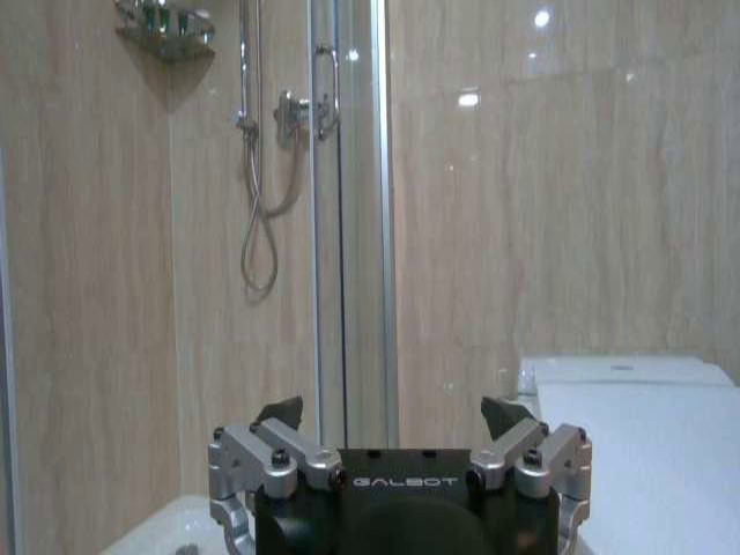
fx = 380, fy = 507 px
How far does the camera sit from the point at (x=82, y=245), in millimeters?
Depth: 1120 millimeters.
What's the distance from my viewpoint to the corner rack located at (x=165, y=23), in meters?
It's about 1.292 meters away.
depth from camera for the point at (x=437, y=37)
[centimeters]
Somewhere near 118.2 centimeters.
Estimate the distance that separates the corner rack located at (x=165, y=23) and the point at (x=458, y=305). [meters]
Around 1.227 meters, point to point.
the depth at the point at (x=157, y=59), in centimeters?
About 138.7 centimeters.
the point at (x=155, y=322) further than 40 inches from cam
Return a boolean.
True
